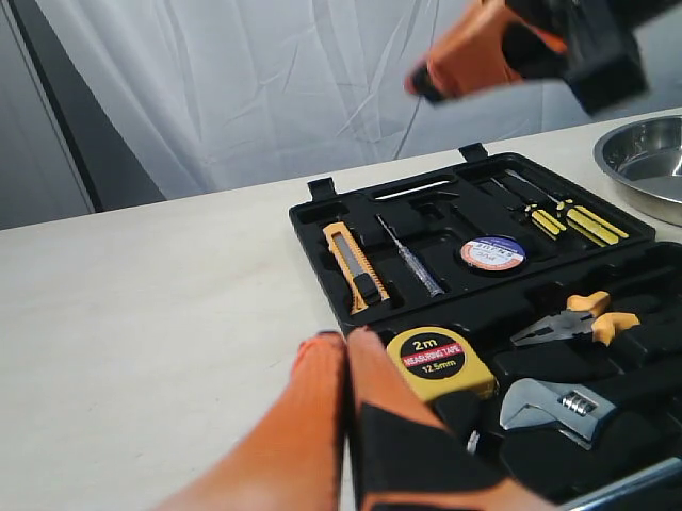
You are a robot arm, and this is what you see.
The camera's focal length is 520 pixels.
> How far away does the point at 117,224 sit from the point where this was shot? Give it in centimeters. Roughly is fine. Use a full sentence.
In this image, the depth of the point at 117,224 is roughly 67 centimeters.
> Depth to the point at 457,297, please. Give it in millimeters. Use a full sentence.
The estimated depth of the point at 457,297 from the camera is 416 millimeters.
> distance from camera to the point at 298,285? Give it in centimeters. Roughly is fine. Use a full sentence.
The point at 298,285 sits 51 centimeters from the camera.
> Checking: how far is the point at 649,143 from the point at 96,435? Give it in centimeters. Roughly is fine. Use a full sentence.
distance from the point at 649,143 to the point at 96,435 is roughly 67 centimeters
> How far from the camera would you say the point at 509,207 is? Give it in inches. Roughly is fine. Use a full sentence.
The z-distance from the camera to the point at 509,207 is 22 inches.
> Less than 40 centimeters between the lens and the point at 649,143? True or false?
False
